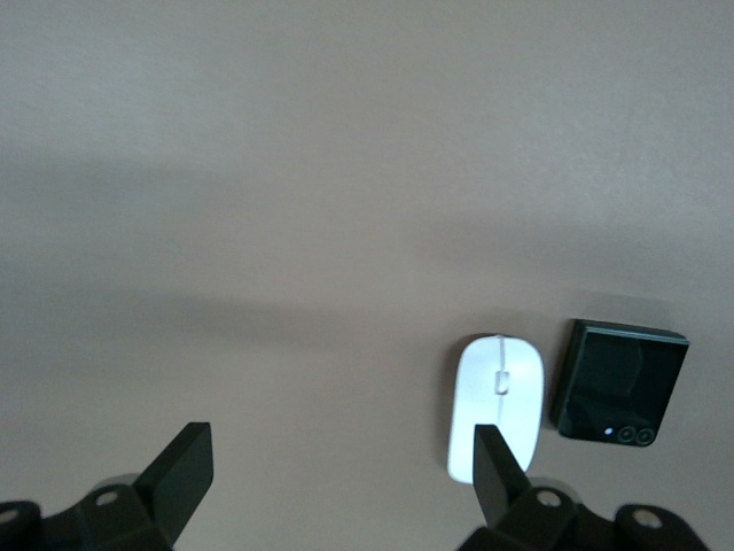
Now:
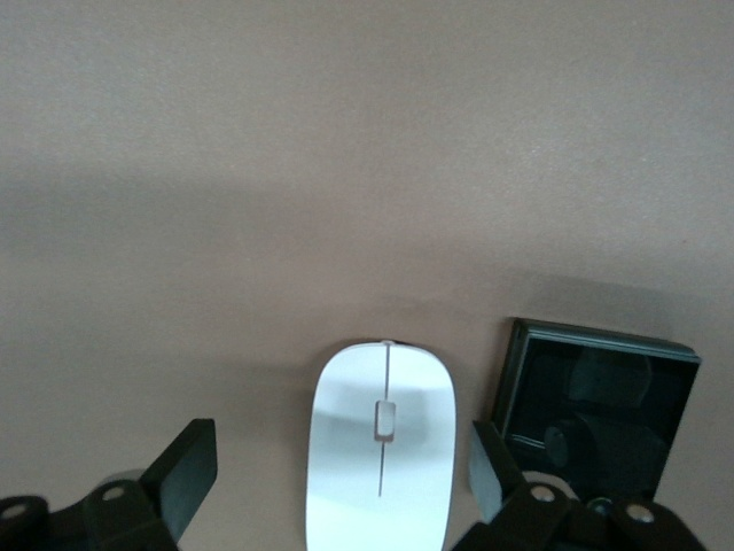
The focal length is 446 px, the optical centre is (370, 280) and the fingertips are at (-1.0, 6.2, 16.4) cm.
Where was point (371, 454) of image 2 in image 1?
[492, 402]
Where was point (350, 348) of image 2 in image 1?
[479, 339]
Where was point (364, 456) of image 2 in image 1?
[488, 403]
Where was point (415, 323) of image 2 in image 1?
[514, 323]
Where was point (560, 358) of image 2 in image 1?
[605, 344]
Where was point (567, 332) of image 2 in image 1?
[609, 328]
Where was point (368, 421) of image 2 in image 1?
[491, 383]
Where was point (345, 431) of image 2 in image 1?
[477, 388]
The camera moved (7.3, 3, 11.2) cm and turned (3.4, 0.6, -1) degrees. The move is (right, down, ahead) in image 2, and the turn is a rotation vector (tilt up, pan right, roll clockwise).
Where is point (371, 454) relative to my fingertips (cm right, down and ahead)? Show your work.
In image 1: (492, 402)
Lens distortion: small
With the camera's turn undone = (492, 402) rotated by (-3.4, -0.6, 1) degrees = (487, 433)
Parallax in x = 487 - 371 = 116 px
Pixels from centre = 487 - 370 = 117 px
Depth = (focal length * move right - pixels from centre * move ahead) / parallax = (446 * 7.3 - 117 * 11.2) / 116 = (3255.8 - 1310.4) / 116 = 1945.4 / 116 = 16.8 cm
Right of the camera = (x - centre x) * depth / focal length = (371 - 370) * 16.8 / 446 = 0.0 cm
Down from the camera = (y - centre y) * depth / focal length = (454 - 280) * 16.8 / 446 = 6.6 cm
Offset = (right, down, depth) - fingertips = (0.0, 6.6, 16.8) - (-1.0, 6.2, 16.4) = (1.0, 0.4, 0.4) cm
Would the fingertips close on that exact spot? yes
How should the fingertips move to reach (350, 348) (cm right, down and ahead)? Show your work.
In image 1: (479, 339)
Lens distortion: small
With the camera's turn undone = (479, 339) rotated by (-3.4, -0.6, 1) degrees = (474, 368)
Parallax in x = 474 - 350 = 124 px
Pixels from centre = 474 - 370 = 104 px
Depth = (focal length * move right - pixels from centre * move ahead) / parallax = (446 * 7.3 - 104 * 11.2) / 124 = (3255.8 - 1164.8) / 124 = 2091 / 124 = 16.9 cm
Right of the camera = (x - centre x) * depth / focal length = (350 - 370) * 16.9 / 446 = -0.8 cm
Down from the camera = (y - centre y) * depth / focal length = (348 - 280) * 16.9 / 446 = 2.6 cm
Offset = (right, down, depth) - fingertips = (-0.8, 2.6, 16.9) - (-1.0, 6.2, 16.4) = (0.2, -3.6, 0.5) cm
Would the fingertips close on that exact spot? no
